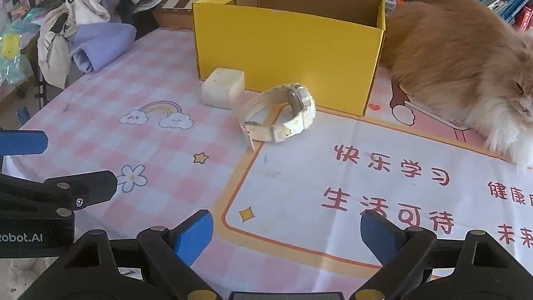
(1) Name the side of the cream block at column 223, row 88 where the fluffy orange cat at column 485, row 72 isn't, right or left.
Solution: Left
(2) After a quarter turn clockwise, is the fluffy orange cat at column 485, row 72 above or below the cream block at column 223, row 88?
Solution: Below
